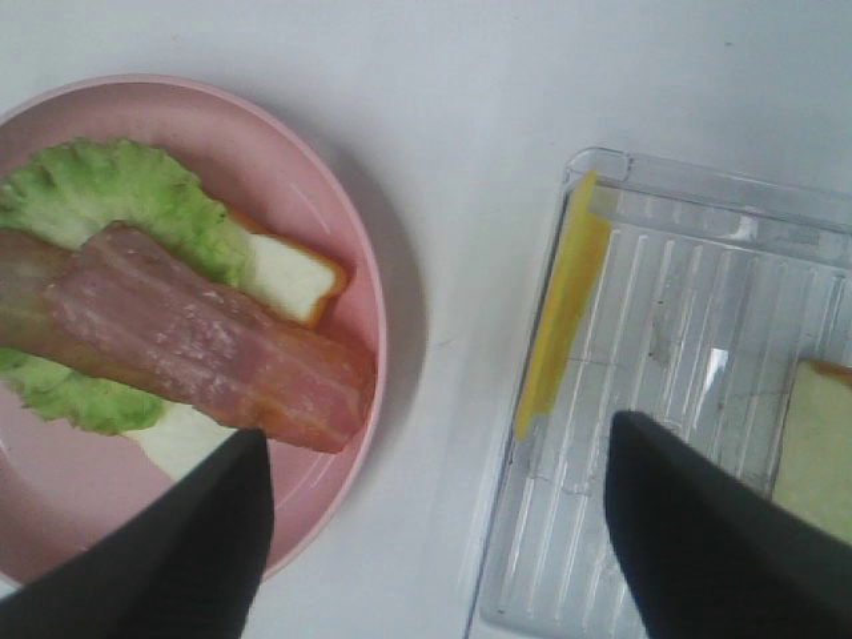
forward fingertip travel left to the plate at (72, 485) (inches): 5.4
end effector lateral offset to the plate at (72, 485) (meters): left: 0.147
